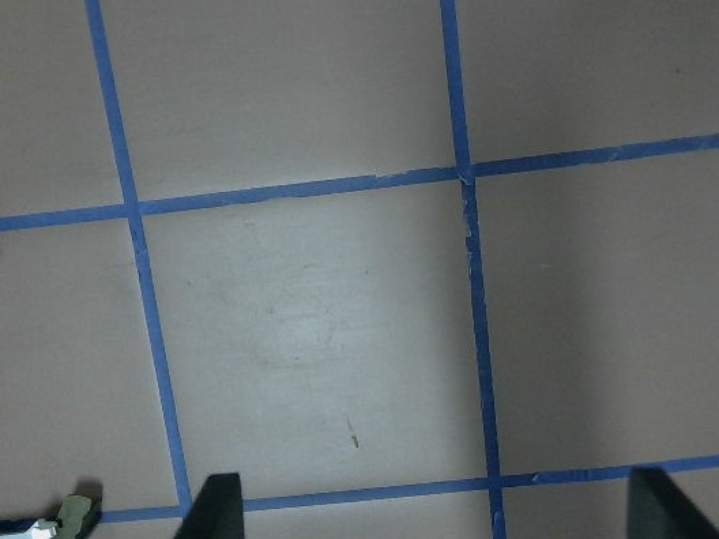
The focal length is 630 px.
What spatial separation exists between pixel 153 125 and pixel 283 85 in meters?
0.10

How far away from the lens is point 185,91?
0.44 meters

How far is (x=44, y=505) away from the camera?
0.52 metres

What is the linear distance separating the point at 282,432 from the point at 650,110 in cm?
35.5

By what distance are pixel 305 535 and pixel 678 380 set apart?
31.1 centimetres

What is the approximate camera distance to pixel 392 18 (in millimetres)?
421

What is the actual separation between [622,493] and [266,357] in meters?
0.29

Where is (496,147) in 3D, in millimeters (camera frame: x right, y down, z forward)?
(96, -85, 434)

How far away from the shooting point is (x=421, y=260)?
0.45 m

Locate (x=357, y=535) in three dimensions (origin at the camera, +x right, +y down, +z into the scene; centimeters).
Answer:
(-0.1, 21.0, 50.3)

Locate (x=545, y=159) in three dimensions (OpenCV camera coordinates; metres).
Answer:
(0.130, -0.077, 0.434)

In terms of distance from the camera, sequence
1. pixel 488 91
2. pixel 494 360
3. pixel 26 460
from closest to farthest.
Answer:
pixel 488 91
pixel 494 360
pixel 26 460

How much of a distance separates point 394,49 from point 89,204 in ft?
0.80

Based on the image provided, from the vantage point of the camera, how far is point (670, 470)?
0.47 m

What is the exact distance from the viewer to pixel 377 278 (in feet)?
1.51

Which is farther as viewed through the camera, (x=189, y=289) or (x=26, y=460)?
(x=26, y=460)

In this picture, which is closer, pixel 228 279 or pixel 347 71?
pixel 347 71

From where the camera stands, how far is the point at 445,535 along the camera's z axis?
0.50 m

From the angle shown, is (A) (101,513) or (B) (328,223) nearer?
(B) (328,223)

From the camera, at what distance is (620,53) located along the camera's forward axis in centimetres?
41.6

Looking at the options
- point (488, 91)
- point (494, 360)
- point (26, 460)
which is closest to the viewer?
point (488, 91)

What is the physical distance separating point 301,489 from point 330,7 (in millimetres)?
358

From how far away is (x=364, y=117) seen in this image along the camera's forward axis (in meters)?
0.44
